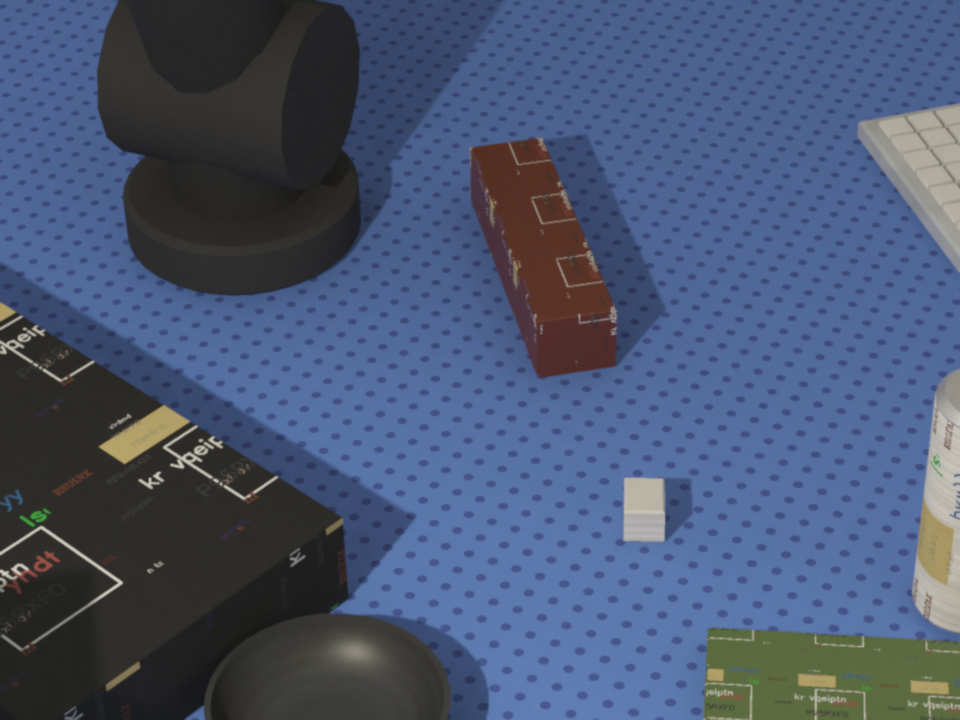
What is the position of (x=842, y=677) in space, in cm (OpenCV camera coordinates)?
(17.1, 15.0, 119.7)

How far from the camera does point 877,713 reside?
3.867 feet

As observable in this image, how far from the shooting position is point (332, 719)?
1.194m

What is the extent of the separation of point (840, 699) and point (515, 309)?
13.57 inches

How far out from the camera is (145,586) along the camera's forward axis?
1.192 metres

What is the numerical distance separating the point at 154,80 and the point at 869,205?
435 millimetres

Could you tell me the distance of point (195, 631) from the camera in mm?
1177

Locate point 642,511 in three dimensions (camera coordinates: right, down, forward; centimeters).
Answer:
(8.2, 7.7, 127.9)

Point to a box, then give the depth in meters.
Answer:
(543, 258), 1.418 meters

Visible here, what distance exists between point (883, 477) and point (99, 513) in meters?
0.408

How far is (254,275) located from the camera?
4.760 feet

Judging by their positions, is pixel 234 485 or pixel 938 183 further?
pixel 938 183

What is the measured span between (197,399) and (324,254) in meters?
0.131

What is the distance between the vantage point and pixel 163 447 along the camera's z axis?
1.271 m

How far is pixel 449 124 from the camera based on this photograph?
63.01 inches

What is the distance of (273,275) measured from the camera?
1.454 meters

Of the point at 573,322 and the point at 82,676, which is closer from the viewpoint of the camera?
the point at 82,676

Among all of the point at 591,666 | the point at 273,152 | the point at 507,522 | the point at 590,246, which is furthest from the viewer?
the point at 590,246
